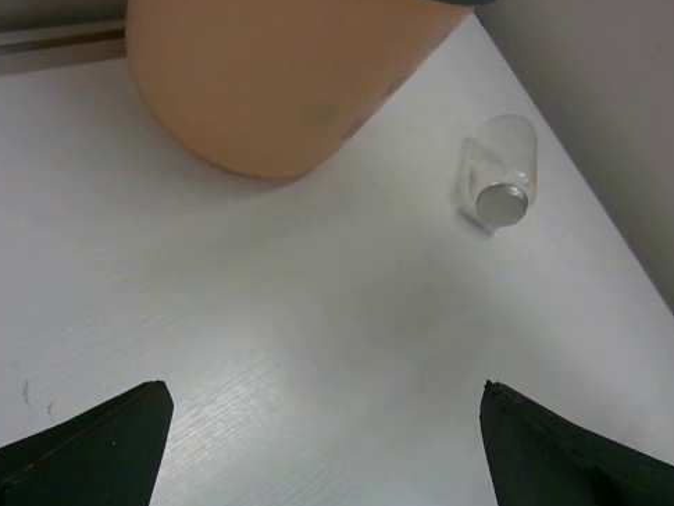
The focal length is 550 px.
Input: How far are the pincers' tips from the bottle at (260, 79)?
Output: It measures 28.2 cm.
